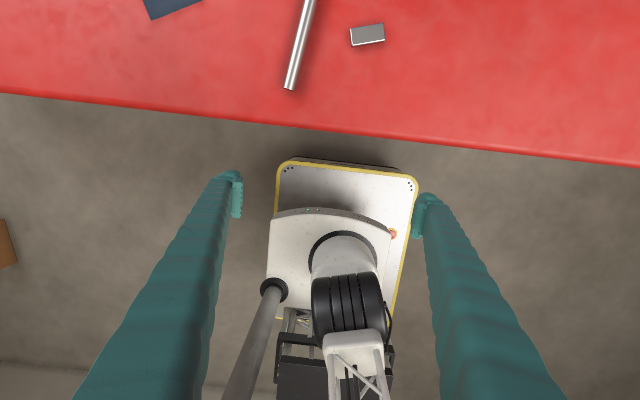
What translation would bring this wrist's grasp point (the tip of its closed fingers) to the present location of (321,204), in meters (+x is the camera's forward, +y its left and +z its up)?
(0.663, 0.003, -0.015)

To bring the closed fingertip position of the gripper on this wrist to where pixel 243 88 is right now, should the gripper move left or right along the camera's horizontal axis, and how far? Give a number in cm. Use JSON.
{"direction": "left", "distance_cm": 12.7}

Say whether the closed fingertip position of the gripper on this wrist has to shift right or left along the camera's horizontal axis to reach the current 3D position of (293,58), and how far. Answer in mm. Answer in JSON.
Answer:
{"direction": "left", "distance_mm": 47}

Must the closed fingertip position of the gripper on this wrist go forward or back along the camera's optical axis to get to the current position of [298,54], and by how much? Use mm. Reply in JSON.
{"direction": "forward", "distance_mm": 72}

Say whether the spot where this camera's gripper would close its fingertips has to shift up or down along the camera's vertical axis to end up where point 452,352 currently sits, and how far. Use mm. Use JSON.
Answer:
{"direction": "down", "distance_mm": 49}

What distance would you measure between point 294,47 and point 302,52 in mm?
13

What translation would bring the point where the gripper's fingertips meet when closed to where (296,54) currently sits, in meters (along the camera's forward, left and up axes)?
(0.072, 0.042, 0.209)

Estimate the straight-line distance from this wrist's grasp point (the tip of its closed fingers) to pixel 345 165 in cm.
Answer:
70.6

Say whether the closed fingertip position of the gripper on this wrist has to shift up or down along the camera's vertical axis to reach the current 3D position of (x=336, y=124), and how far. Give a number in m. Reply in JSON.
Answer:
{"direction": "up", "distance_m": 0.120}

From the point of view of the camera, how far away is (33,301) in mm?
1430

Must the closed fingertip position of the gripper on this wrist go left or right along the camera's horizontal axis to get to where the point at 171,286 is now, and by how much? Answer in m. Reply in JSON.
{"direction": "left", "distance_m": 0.059}

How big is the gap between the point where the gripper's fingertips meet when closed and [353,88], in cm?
20.2

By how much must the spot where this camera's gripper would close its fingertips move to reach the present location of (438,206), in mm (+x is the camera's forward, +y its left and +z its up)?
(-40, -110, -5)

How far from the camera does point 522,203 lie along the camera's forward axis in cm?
122.6

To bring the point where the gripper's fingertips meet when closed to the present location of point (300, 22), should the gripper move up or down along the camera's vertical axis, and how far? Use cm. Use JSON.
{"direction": "up", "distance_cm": 24.8}

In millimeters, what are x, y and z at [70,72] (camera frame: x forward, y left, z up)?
(408, 387, 198)

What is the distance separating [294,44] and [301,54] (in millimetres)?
16

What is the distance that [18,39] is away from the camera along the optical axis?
400 millimetres

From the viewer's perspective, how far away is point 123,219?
130.4cm

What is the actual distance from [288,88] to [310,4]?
0.367 ft
